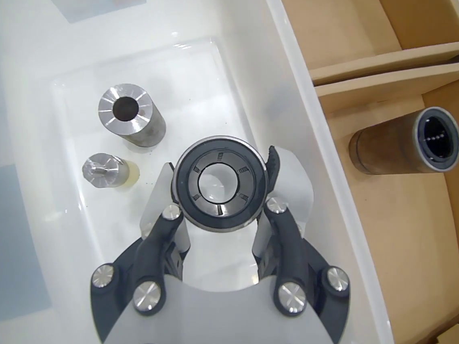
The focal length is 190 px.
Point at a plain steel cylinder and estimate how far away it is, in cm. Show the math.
Pixel: (128, 111)
Endpoints: (121, 137), (145, 91)
Size in pixels = √((145 - 121)² + (137 - 91)²) = 52 px
Physical size ≈ 3.7 cm
Distance = focal length × physical size / size in pixels = 190 × 3.7 / 52 = 13.5 cm
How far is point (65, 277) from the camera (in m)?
0.169
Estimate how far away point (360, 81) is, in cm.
13.9
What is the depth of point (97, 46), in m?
0.168
